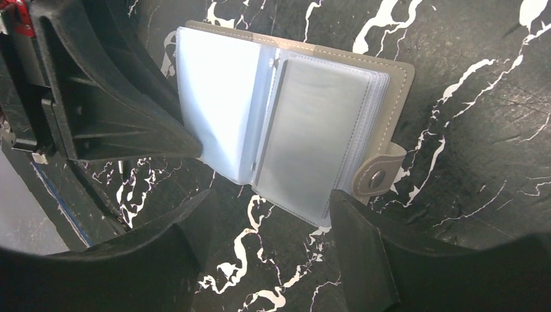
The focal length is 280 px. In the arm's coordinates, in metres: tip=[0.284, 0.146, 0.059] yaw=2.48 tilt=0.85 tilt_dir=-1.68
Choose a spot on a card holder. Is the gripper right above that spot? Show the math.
Card holder: at (286, 110)
Going straight down, the gripper lands at: (295, 182)
Error right in the image ≈ -0.005 m
Error up in the image ≈ 0.043 m
Image right, in the arm's axes = (cos(yaw), sin(yaw)) = (cos(2.48), sin(2.48)) = (-0.789, 0.614)
Image up, in the arm's axes = (-sin(yaw), cos(yaw)) = (-0.614, -0.789)
Move = error right × image right + error up × image up = -0.005 × (-0.789, 0.614) + 0.043 × (-0.614, -0.789) = (-0.022, -0.037) m
Goal = tip + move = (0.284, 0.146) + (-0.022, -0.037) = (0.262, 0.109) m
Length of the move = √((-0.022)² + (-0.037)²) = 0.043 m
Lined up (within 0.02 m)? 0.043 ≥ 0.02, so no
